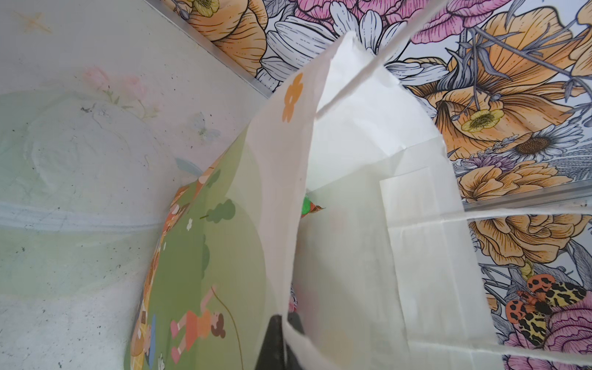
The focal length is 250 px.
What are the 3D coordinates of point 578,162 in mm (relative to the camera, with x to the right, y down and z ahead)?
(607, -45, 562)

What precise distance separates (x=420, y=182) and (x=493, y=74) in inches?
13.88

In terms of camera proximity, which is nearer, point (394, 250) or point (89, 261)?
point (394, 250)

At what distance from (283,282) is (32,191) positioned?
27.0cm

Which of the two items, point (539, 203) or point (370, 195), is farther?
point (539, 203)

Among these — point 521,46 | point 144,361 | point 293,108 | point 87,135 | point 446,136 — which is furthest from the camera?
point 446,136

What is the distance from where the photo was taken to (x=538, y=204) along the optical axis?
0.665 m

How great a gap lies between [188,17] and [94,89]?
206mm

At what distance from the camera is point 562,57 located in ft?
1.264

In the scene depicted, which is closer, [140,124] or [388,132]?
[388,132]

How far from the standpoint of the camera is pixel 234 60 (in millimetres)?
446

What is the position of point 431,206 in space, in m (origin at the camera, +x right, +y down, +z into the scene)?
(0.102, 0.015, 0.191)

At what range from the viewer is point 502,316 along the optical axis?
0.643m

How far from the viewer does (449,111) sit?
0.488 meters

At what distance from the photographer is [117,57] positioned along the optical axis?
297mm

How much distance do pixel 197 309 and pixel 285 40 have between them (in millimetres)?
400

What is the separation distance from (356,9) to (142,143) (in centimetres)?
33.6

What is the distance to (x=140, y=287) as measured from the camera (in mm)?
252

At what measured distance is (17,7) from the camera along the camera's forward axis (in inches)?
9.53

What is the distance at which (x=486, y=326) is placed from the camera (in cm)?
15.9

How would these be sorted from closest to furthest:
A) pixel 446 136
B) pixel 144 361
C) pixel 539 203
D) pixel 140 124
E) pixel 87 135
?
pixel 144 361
pixel 87 135
pixel 140 124
pixel 446 136
pixel 539 203

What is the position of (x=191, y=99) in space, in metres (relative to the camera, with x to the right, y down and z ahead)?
(-0.152, -0.114, 0.352)

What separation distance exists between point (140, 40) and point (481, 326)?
44.7 cm
